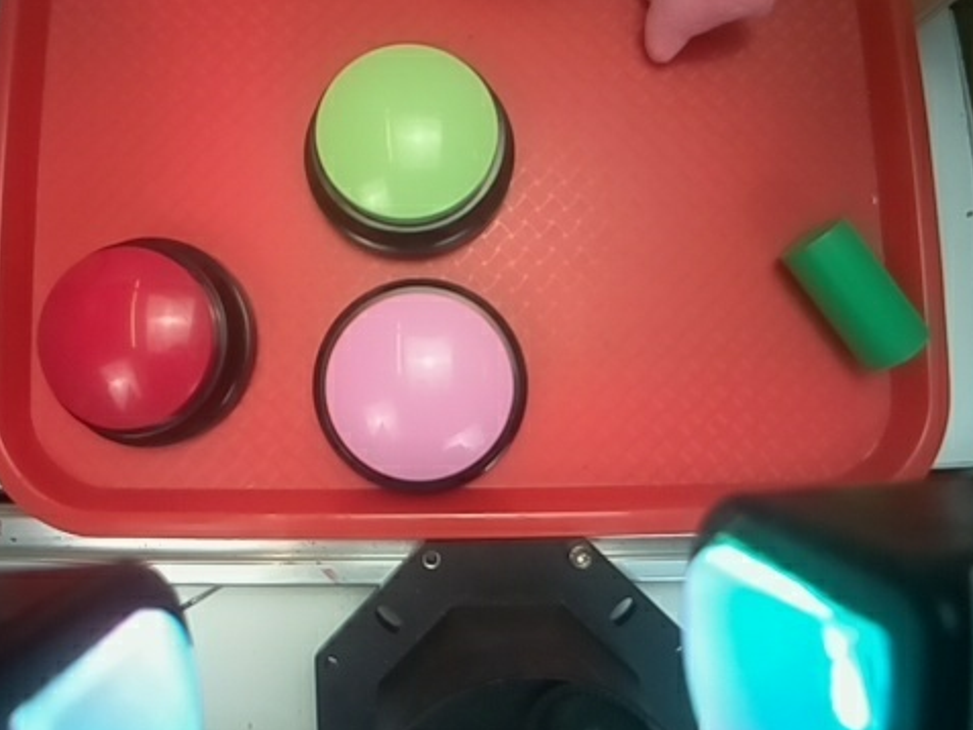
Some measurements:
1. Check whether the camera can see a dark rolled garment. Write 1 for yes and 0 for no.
0
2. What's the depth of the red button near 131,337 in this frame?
246 mm
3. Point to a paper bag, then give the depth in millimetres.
Not in view
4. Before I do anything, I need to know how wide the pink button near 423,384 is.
79 mm
